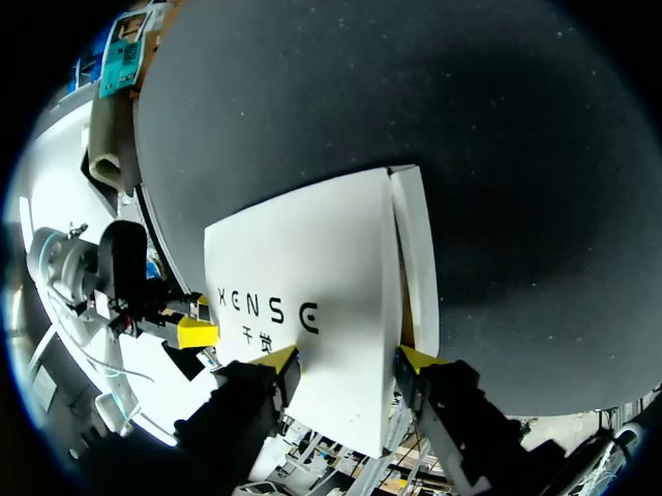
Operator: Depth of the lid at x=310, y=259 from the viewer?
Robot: 4.3 inches
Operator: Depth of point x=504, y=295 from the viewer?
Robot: 4.2 inches
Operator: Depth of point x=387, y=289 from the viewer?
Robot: 3.6 inches
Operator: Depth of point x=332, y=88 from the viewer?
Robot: 3.8 inches
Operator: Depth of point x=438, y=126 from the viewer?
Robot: 3.3 inches
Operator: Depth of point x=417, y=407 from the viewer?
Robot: 2.8 inches
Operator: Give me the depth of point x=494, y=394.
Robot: 5.8 inches
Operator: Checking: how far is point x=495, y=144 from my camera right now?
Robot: 2.9 inches
